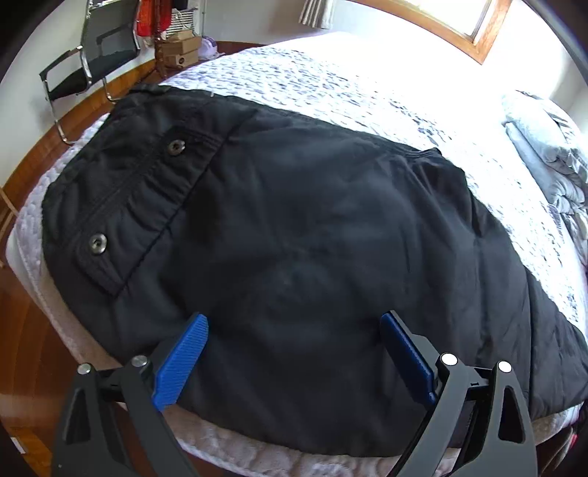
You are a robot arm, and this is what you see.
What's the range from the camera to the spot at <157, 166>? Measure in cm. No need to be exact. It's about 13 cm away.
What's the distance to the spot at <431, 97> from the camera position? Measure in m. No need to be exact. Somewhere near 0.58 m.
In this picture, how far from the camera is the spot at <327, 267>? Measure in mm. Roughly 119 mm.
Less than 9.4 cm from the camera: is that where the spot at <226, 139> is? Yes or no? No.
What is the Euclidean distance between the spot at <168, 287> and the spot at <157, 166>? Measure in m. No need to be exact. They're about 0.08 m apart.
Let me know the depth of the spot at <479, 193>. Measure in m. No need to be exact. 0.29 m, roughly.
